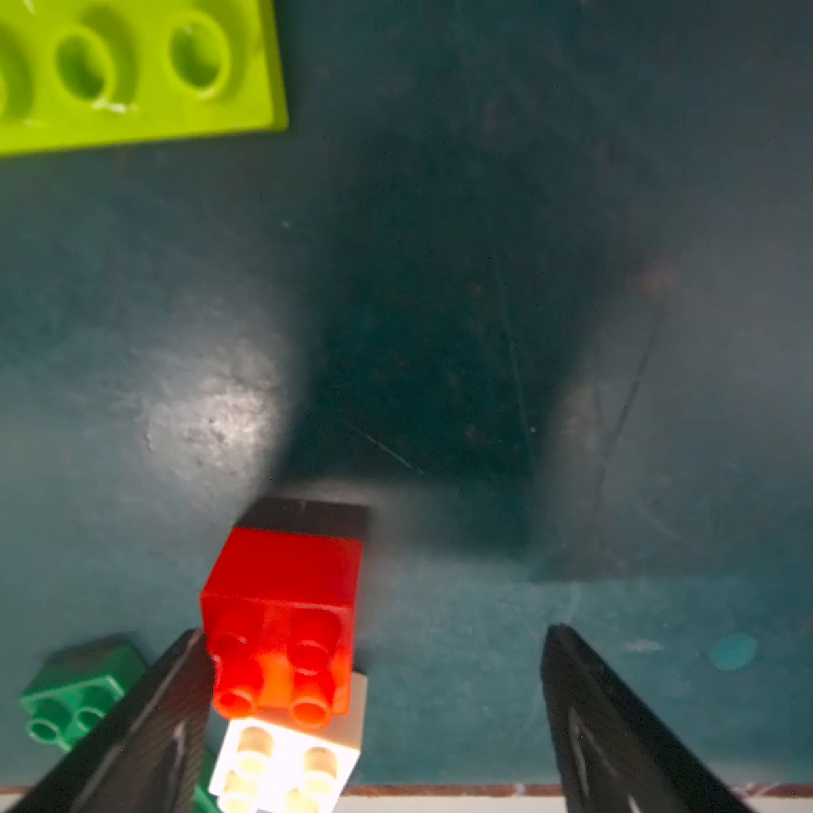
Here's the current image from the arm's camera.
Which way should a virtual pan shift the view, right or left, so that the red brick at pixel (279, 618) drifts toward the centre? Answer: left
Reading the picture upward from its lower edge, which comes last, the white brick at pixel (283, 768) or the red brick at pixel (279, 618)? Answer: the red brick
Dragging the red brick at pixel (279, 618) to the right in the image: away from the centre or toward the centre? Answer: toward the centre
